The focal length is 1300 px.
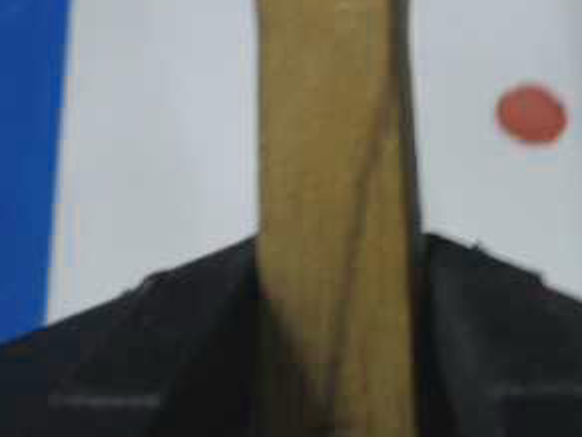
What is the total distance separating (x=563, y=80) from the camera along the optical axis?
0.325 metres

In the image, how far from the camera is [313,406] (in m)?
0.123

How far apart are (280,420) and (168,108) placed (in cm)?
20.5

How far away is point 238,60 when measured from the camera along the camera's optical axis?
32.7 cm

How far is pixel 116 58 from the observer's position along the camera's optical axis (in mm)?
326

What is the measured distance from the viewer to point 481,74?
1.066 ft

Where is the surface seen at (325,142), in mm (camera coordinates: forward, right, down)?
(127, 3, -7)

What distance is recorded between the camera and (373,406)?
121 millimetres

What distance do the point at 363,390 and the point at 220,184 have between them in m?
0.195

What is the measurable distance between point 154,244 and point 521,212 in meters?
0.088

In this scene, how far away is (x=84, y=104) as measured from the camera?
320 millimetres

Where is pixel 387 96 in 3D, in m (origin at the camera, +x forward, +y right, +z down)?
(0.126, 0.009, -0.012)

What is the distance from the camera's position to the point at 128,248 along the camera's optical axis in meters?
0.307

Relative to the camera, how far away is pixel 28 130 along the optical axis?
0.312 metres

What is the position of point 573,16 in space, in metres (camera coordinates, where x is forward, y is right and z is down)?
(0.332, 0.073, -0.052)

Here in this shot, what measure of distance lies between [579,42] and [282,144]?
217 mm
